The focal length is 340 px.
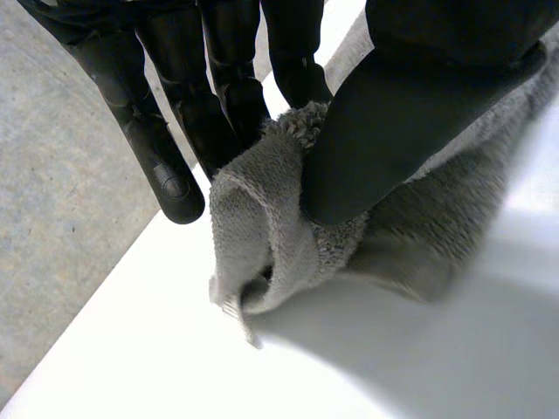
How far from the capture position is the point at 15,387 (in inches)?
23.72

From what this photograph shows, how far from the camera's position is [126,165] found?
661 mm

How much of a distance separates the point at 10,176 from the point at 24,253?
134 millimetres

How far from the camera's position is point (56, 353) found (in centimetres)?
55.8

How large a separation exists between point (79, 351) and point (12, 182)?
325 millimetres

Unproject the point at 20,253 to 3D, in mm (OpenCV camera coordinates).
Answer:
(-451, 72, 590)

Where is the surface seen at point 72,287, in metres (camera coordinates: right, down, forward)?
(-0.386, 0.140, 0.633)

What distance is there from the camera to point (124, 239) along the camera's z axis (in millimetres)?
669

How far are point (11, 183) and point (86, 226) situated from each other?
13.5 cm

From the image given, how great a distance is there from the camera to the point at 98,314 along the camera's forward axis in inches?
20.10

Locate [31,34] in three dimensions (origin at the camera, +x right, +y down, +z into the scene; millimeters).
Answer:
(-421, -301, 574)

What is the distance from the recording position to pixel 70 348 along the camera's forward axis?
0.51 metres

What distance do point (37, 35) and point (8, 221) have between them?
1.052 feet

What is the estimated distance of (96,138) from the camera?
0.63 m

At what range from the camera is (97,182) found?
0.64 meters

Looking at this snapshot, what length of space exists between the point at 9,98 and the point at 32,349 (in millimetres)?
440

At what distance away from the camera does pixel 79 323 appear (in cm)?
57.2

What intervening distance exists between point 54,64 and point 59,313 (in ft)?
1.47
